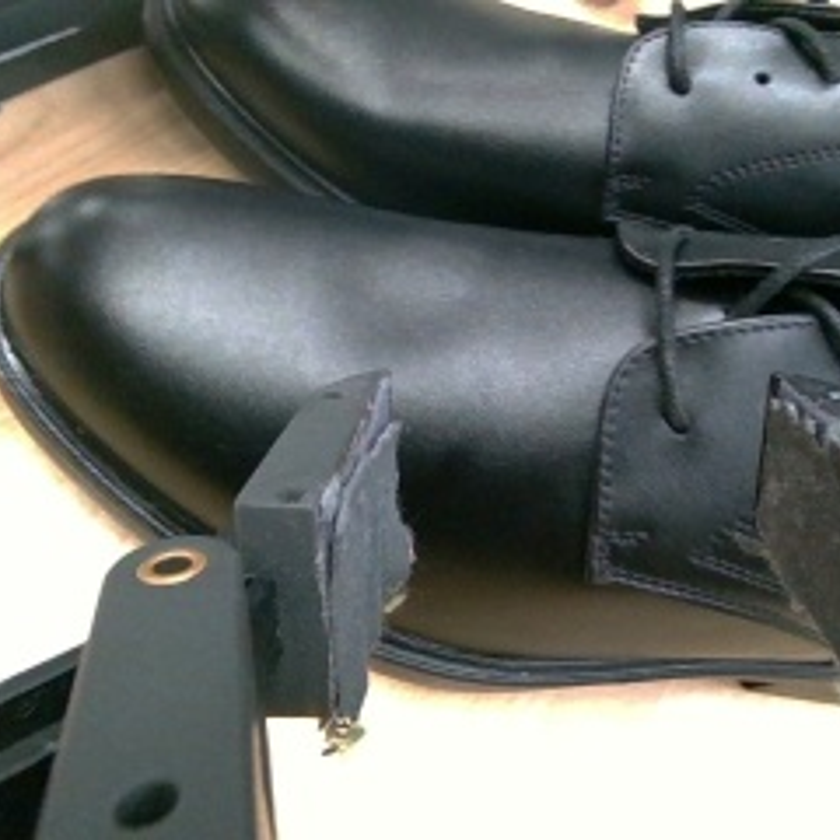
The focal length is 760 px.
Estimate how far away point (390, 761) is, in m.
0.172
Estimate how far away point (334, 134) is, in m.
0.188
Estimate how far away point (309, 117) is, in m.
0.188
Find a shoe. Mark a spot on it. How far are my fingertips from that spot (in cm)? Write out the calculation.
Where the fingertips would meet: pixel (572, 433), depth ≈ 11.2 cm
Shoe: pixel (190, 299), depth ≈ 14.4 cm
Ahead = object depth - fingertip depth = 14.4 - 11.2 = 3.2 cm
Right of the fingertips ≈ -7.0 cm
Down from the fingertips ≈ -2.5 cm
Total distance = sqrt(ahead^2 + right^2 + down^2) = sqrt(3.2^2 + (-7.0)^2 + (-2.5)^2) = 8.1 cm
